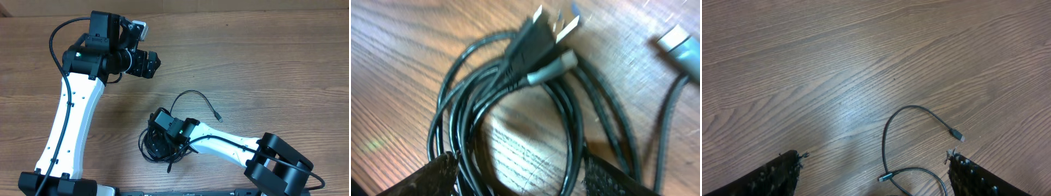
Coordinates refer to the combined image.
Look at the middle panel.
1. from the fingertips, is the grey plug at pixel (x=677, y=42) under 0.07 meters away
No.
